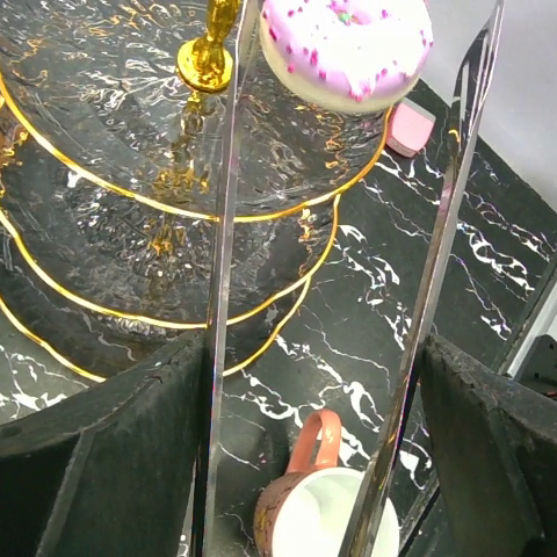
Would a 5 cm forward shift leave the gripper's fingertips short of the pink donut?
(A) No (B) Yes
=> B
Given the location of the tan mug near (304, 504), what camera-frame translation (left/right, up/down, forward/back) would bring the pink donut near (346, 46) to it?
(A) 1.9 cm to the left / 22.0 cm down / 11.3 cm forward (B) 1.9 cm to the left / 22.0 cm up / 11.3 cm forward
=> A
